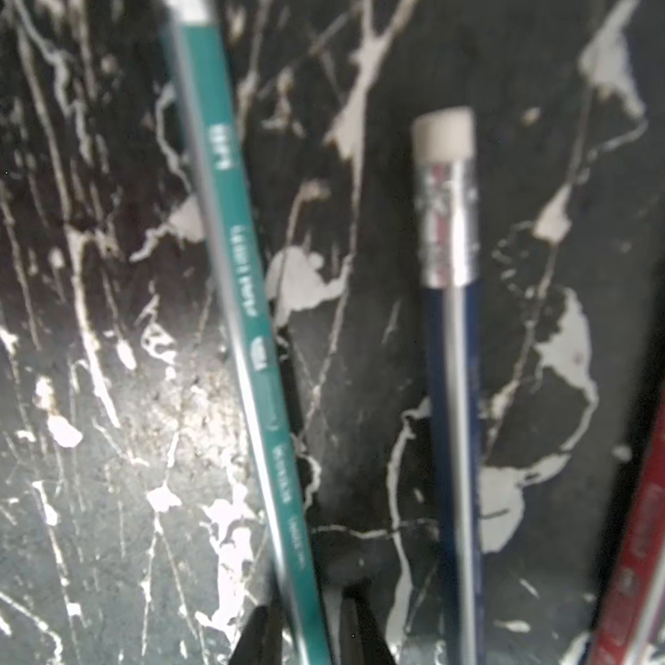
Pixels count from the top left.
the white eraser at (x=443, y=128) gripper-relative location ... Right: 0.015 m; up: 0.087 m; back: 0.002 m
